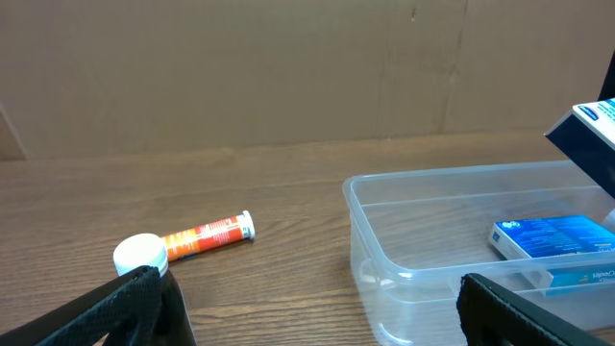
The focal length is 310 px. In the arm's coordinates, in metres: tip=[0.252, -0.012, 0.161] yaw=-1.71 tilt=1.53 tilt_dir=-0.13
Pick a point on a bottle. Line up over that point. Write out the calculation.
Bottle: pixel (139, 251)
Spot straight below the gripper: below the picture
Error right in the picture ≈ -0.106 m
Error up in the picture ≈ 0.081 m
Picture right, in the arm's axes = (cos(yaw), sin(yaw)) = (cos(-1.71), sin(-1.71)) = (-0.139, -0.990)
Picture up, in the arm's axes = (-sin(yaw), cos(yaw)) = (0.990, -0.139)
Move = error right × picture right + error up × picture up = -0.106 × (-0.139, -0.990) + 0.081 × (0.990, -0.139) = (0.095, 0.094) m
Target = tip + move = (0.252, -0.012) + (0.095, 0.094) = (0.347, 0.082) m
Length of the move = √(0.095² + 0.094²) = 0.134 m
Lined up to begin with (within 0.02 m)? 0.134 ≥ 0.02, so no
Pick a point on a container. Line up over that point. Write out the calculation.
Container: pixel (426, 212)
Spot straight below the gripper: below the picture
Error right in the picture ≈ 0.127 m
Error up in the picture ≈ 0.211 m
Picture right, in the arm's axes = (cos(yaw), sin(yaw)) = (cos(-1.71), sin(-1.71)) = (-0.139, -0.990)
Picture up, in the arm's axes = (-sin(yaw), cos(yaw)) = (0.990, -0.139)
Move = error right × picture right + error up × picture up = 0.127 × (-0.139, -0.990) + 0.211 × (0.990, -0.139) = (0.191, -0.155) m
Target = tip + move = (0.252, -0.012) + (0.191, -0.155) = (0.443, -0.167) m
Length of the move = √(0.191² + (-0.155)²) = 0.246 m
Lined up to begin with (within 0.02 m)? 0.246 ≥ 0.02, so no
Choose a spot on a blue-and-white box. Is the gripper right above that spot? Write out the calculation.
Blue-and-white box: pixel (530, 238)
Spot straight below the gripper: below the picture
Error right in the picture ≈ 0.227 m
Error up in the picture ≈ 0.181 m
Picture right, in the arm's axes = (cos(yaw), sin(yaw)) = (cos(-1.71), sin(-1.71)) = (-0.139, -0.990)
Picture up, in the arm's axes = (-sin(yaw), cos(yaw)) = (0.990, -0.139)
Move = error right × picture right + error up × picture up = 0.227 × (-0.139, -0.990) + 0.181 × (0.990, -0.139) = (0.148, -0.250) m
Target = tip + move = (0.252, -0.012) + (0.148, -0.250) = (0.400, -0.262) m
Length of the move = √(0.148² + (-0.250)²) = 0.291 m
Lined up (within 0.02 m)? 0.291 ≥ 0.02, so no
